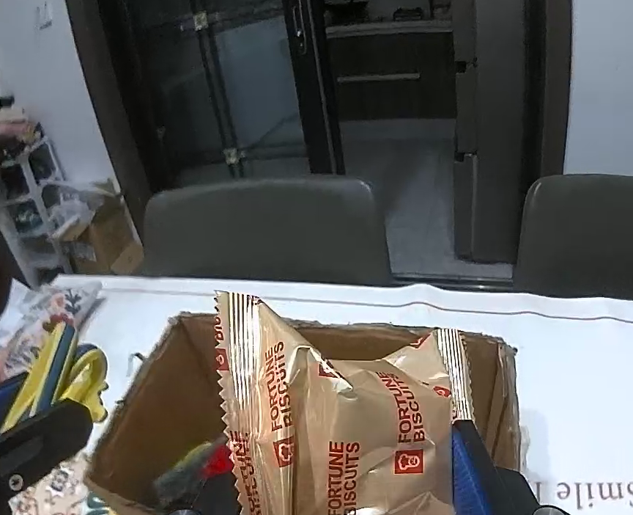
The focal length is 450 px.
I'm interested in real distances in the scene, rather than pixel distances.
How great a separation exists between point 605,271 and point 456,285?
120.1 cm

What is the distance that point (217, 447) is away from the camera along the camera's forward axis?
0.30 m

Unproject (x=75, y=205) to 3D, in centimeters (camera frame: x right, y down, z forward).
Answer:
(-93.3, -22.6, 156.6)

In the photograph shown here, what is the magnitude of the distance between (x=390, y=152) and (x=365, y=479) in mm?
2877

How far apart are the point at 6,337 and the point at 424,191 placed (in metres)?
2.14

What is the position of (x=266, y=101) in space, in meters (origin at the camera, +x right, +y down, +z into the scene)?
(-0.174, -0.525, 1.455)

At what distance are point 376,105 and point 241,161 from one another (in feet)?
6.08

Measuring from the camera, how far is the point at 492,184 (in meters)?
1.51

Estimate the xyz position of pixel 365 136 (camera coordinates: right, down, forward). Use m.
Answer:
(0.335, -0.871, 3.163)

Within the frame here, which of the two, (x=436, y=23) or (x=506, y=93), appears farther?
(x=436, y=23)

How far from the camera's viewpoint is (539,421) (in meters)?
0.35

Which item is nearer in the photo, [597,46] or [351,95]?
[597,46]

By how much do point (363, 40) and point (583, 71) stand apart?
221.3 cm

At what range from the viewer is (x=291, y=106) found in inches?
56.77

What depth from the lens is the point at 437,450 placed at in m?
0.10

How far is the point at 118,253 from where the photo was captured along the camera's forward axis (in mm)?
1714

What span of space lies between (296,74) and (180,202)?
86.5 centimetres

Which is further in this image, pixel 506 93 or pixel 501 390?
pixel 506 93

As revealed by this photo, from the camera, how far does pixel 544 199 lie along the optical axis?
504 mm

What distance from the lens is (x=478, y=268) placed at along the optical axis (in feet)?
5.66

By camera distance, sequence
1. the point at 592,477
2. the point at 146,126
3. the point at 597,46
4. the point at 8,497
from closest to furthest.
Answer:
the point at 8,497 < the point at 592,477 < the point at 597,46 < the point at 146,126

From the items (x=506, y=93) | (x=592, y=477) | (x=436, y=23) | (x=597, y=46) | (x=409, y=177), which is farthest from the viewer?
(x=436, y=23)

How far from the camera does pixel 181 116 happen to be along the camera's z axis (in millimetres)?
1572
